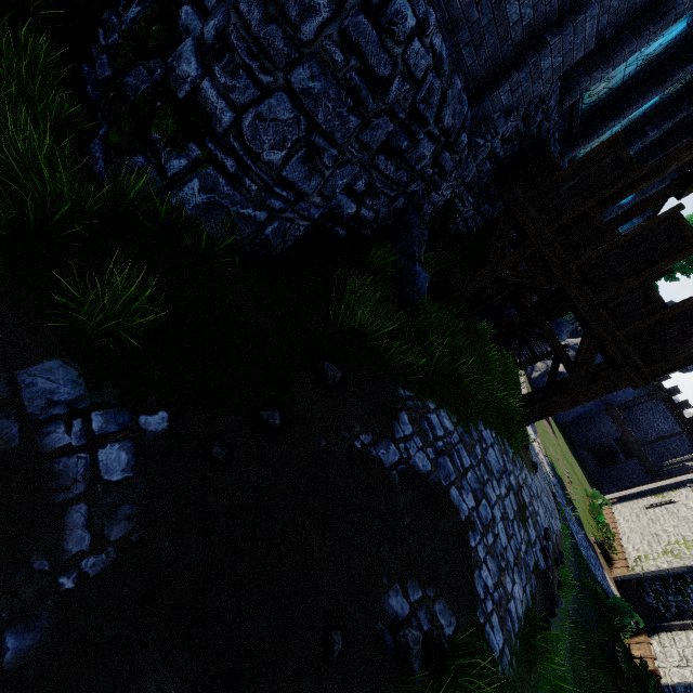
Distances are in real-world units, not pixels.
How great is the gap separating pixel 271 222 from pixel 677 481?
42.3m

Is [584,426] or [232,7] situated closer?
[232,7]

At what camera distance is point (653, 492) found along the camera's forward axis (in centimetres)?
3164

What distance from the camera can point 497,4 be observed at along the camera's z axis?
5141mm

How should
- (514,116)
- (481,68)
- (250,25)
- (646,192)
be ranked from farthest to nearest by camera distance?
(646,192) > (514,116) > (481,68) > (250,25)

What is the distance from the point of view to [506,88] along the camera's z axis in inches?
251

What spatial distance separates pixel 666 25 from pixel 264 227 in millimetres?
10192

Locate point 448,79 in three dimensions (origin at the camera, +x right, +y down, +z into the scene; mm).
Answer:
(1587, -4140, 5375)

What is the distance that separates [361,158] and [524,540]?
6.91 metres

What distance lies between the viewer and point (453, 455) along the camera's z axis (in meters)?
5.37

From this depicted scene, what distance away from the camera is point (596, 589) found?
746 inches

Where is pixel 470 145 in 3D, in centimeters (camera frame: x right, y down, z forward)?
(253, -410, 707)

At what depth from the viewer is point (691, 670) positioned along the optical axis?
15594mm

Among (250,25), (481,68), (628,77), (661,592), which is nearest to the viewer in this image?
(250,25)

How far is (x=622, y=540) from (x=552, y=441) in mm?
8563

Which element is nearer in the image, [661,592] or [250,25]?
[250,25]

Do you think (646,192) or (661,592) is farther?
(661,592)

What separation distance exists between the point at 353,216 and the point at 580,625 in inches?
737

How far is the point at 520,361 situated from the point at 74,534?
1883cm

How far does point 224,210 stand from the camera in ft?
14.5

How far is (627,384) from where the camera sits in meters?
7.85

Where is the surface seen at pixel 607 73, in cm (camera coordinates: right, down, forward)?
(620, -649, 822)

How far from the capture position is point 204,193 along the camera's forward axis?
14.0ft
